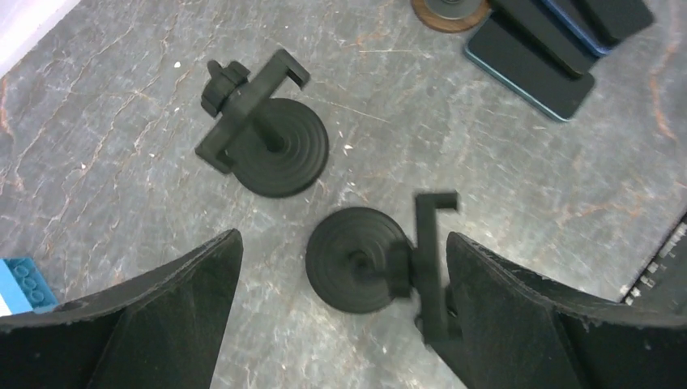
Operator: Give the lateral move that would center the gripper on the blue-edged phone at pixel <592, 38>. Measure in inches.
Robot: 10.9 in right
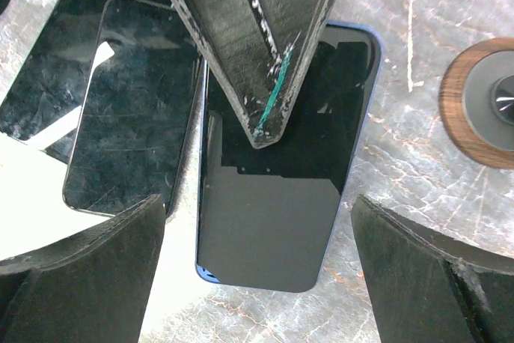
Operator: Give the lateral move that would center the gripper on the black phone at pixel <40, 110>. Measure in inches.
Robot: 5.8 in left
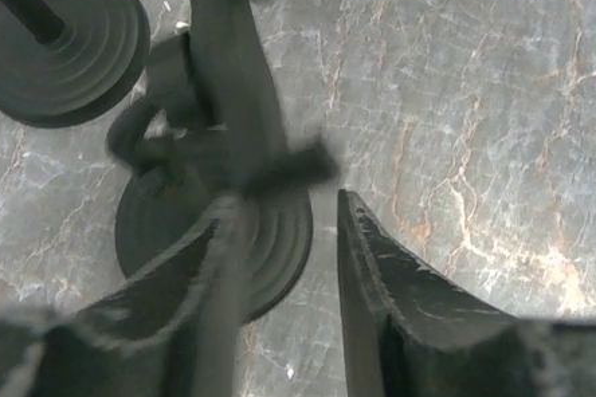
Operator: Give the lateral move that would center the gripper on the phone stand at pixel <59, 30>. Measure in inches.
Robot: 5.8 in left
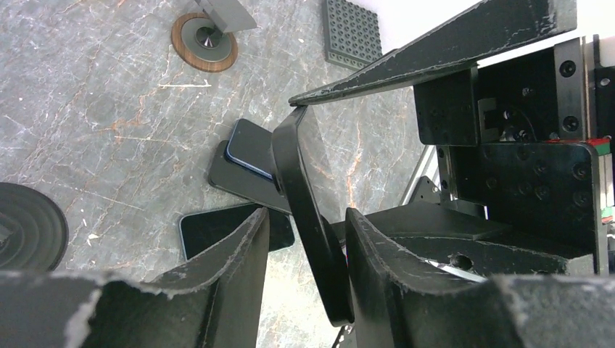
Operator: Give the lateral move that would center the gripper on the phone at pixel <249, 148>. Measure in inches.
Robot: 3.3 in left
